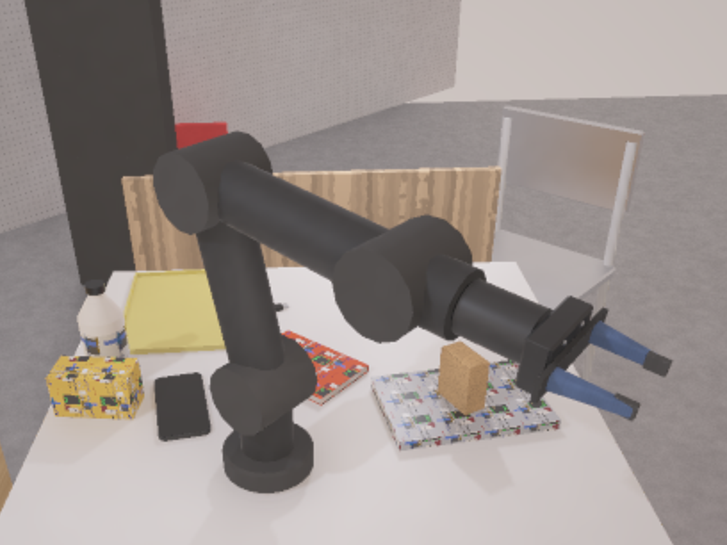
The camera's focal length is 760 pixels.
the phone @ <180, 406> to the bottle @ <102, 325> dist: 17.1 cm
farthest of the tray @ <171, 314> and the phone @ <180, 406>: the tray
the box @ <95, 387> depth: 108.6 cm
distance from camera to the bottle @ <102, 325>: 111.7 cm
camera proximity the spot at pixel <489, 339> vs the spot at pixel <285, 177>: the spot at pixel <489, 339>
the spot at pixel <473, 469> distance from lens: 103.2 cm
